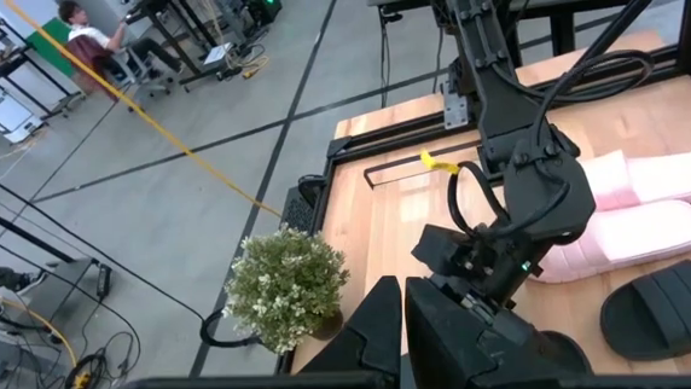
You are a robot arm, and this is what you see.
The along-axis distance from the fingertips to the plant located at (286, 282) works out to 370mm.
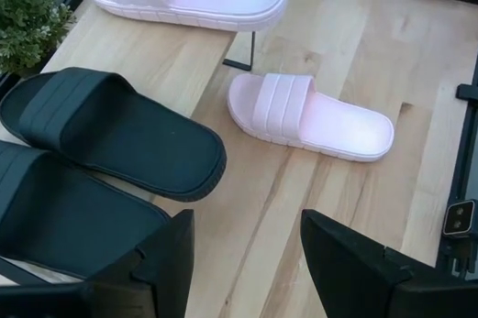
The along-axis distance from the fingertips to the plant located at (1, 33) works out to 296mm.
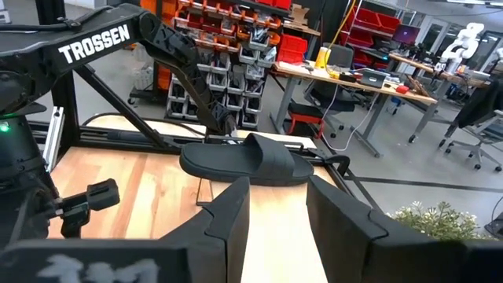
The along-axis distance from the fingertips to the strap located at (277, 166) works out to 289mm.
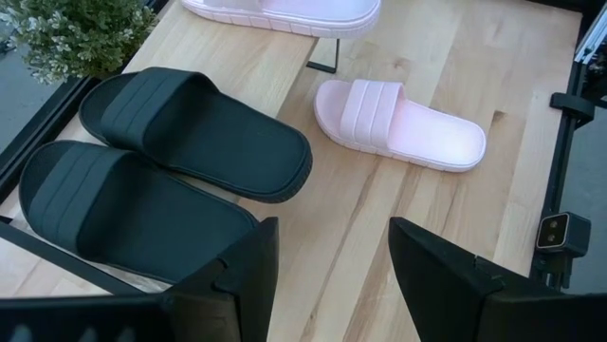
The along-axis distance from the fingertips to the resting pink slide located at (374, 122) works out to 319mm.
